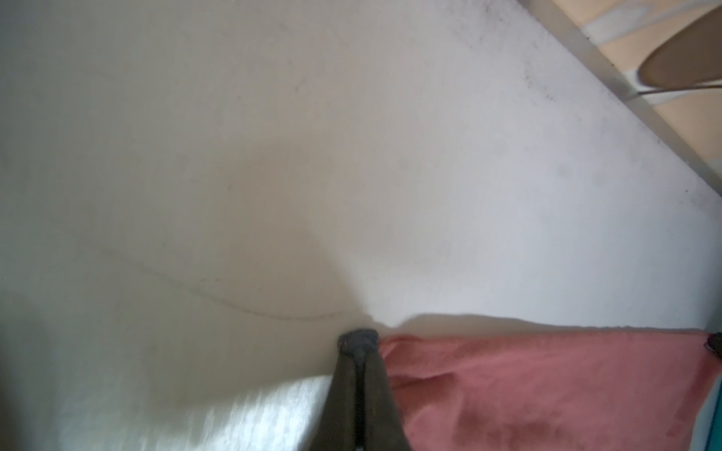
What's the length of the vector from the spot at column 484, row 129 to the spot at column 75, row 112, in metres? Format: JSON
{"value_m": 0.141}
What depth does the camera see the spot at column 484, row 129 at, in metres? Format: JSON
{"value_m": 0.117}
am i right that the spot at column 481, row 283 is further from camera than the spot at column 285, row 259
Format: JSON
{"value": true}
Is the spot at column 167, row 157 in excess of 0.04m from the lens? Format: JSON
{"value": true}
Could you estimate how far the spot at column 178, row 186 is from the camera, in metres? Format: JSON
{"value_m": 0.074}
